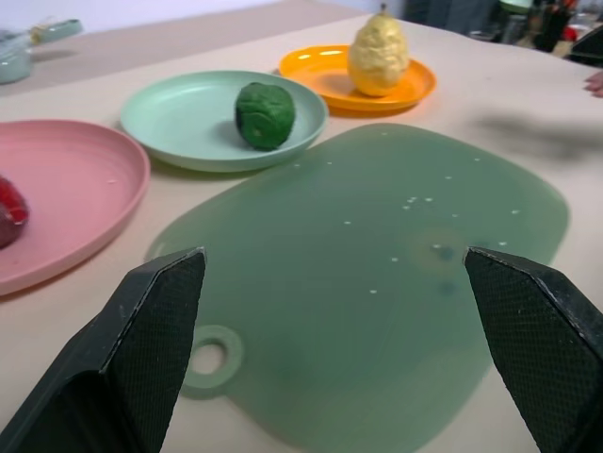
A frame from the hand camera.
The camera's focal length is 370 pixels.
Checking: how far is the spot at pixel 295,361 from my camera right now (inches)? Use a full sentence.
Measured from the camera, the spot at pixel 295,361 is 7 inches away.
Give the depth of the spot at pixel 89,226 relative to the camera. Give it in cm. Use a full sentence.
From where the picture was taken, the spot at pixel 89,226 is about 25 centimetres away.
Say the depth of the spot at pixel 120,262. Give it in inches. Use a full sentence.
The spot at pixel 120,262 sits 9 inches from the camera.
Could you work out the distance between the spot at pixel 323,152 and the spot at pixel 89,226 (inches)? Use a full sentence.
The segment joining the spot at pixel 323,152 and the spot at pixel 89,226 has a length of 8 inches.
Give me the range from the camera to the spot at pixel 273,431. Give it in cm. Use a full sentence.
The spot at pixel 273,431 is at a depth of 16 centimetres.
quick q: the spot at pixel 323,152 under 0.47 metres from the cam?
Yes.
